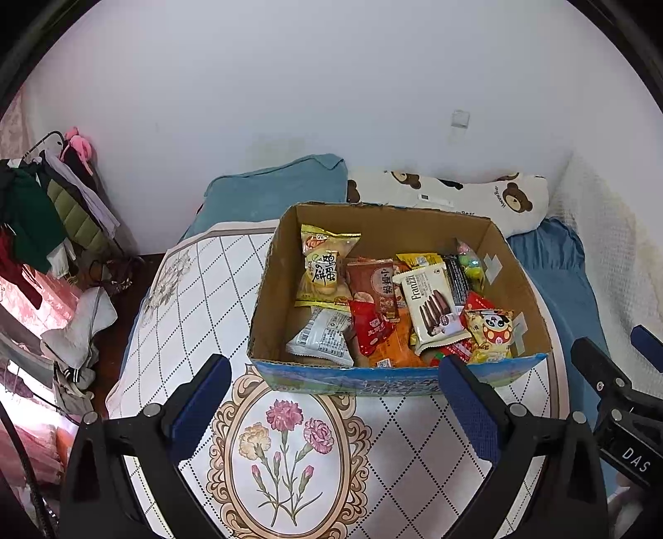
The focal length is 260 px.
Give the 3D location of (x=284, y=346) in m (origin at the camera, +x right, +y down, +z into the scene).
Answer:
(-0.066, 0.089, 0.323)

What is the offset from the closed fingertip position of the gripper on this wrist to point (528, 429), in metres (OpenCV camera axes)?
(0.061, 0.012, -0.079)

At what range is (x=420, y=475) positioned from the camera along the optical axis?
0.761ft

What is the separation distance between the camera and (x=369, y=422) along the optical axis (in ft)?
0.924

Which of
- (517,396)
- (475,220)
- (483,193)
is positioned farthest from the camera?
(483,193)

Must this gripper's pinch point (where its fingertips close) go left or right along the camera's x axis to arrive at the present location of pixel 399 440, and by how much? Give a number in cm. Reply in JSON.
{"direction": "right", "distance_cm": 8.0}

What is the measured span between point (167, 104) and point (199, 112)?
192 mm

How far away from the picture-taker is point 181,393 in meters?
0.073

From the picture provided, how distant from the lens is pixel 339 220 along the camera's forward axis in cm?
38.4

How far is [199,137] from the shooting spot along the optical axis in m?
0.962

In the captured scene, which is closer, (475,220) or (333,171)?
(475,220)

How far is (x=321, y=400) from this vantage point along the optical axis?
30.0 centimetres

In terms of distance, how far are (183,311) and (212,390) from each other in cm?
35.6

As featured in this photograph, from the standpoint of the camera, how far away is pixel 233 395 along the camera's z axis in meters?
0.300

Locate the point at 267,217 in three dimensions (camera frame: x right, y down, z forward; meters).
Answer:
(-0.282, -0.256, 1.033)

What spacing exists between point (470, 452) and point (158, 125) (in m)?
1.570

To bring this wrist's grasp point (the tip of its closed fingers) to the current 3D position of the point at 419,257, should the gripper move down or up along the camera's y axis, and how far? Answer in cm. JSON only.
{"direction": "up", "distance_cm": 6.9}

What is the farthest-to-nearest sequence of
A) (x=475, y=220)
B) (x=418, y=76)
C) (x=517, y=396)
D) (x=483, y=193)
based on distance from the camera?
(x=483, y=193), (x=418, y=76), (x=475, y=220), (x=517, y=396)

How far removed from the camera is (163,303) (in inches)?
15.80

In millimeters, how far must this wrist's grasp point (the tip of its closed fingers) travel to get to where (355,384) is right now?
134

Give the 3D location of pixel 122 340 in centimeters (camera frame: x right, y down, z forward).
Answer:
(-140.3, 40.7, 122.3)

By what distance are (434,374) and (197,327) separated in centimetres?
34.0

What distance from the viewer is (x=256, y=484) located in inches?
9.10

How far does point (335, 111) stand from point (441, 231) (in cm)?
82.0

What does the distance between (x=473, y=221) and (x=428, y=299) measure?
169mm

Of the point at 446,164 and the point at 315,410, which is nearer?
the point at 315,410
